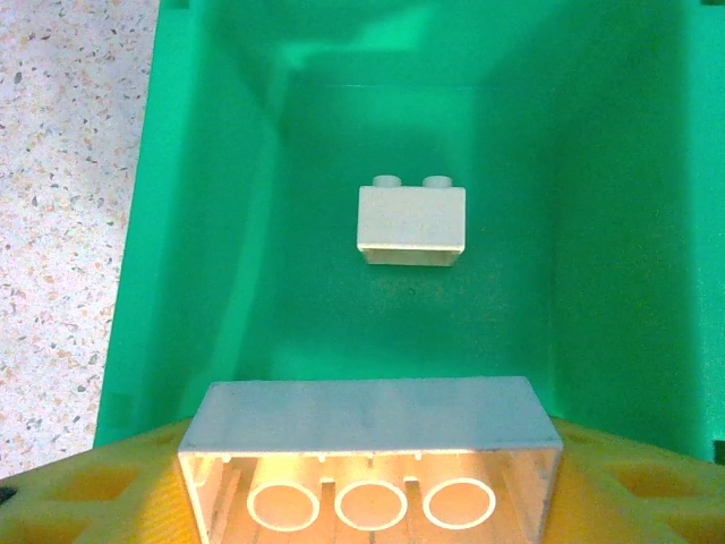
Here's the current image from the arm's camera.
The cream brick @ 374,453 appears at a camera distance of seventy-three millimetres.
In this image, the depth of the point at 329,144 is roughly one hundred sixty-seven millimetres.
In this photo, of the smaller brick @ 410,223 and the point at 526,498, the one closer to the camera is the point at 526,498.
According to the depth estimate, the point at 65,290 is one hundred seventy-five millimetres from the camera.
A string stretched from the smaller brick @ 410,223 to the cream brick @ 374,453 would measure seventy-seven millimetres.
